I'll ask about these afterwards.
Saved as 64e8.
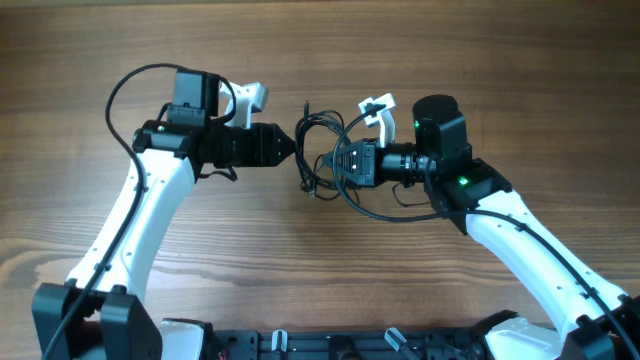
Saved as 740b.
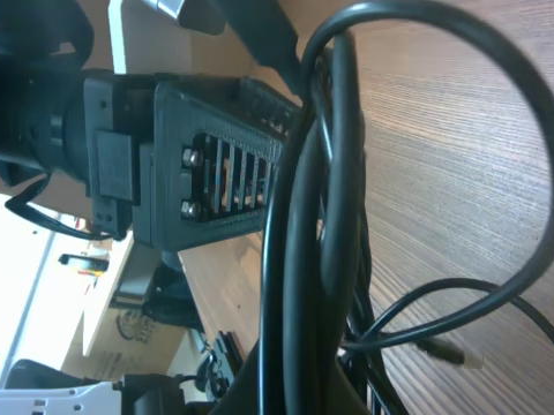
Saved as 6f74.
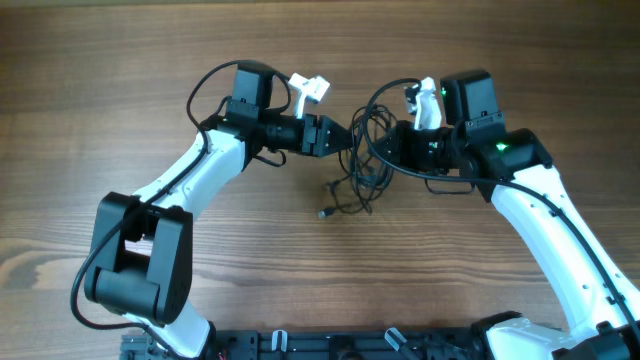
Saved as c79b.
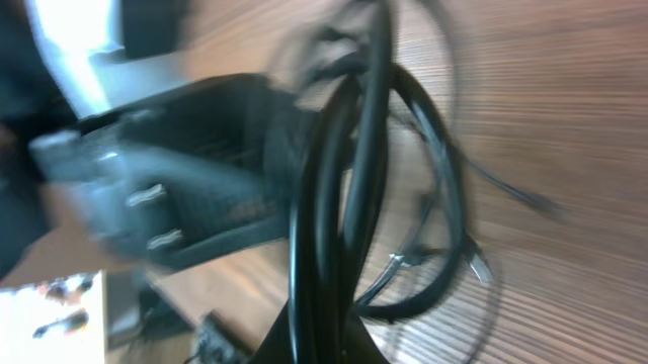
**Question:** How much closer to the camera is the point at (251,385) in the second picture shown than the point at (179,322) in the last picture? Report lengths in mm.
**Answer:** 2032 mm.

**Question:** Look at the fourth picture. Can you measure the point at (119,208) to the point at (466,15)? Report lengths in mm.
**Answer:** Approx. 264 mm.

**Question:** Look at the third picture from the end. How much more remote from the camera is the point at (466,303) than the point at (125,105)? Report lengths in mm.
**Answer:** Approx. 135 mm.

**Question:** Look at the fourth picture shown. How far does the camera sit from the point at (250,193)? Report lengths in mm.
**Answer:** Approx. 112 mm.

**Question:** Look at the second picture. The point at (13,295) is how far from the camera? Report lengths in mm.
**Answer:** Approx. 2294 mm.

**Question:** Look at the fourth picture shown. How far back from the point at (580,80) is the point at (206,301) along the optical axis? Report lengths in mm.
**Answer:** Approx. 390 mm.

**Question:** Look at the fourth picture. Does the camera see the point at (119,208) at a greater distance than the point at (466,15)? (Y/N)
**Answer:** N.

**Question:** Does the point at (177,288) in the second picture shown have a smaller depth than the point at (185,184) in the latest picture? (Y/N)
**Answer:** N.

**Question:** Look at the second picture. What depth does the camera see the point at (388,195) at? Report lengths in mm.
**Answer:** Approx. 369 mm.

